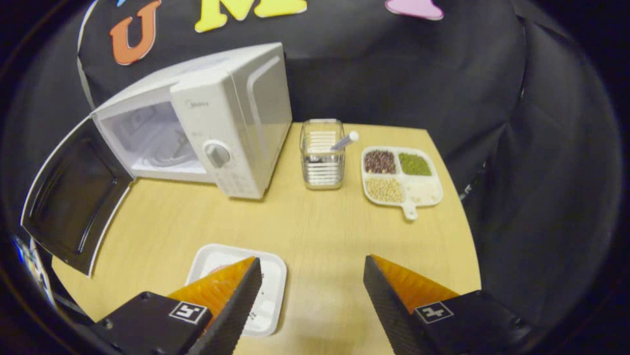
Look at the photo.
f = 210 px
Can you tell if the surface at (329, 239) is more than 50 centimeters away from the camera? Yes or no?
No
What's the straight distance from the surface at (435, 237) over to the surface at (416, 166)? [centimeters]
17.6 centimeters
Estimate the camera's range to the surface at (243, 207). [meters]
0.364 meters
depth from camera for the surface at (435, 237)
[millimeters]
294 millimeters
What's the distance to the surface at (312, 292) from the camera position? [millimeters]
246 millimeters
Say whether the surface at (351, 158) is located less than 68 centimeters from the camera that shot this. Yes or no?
Yes
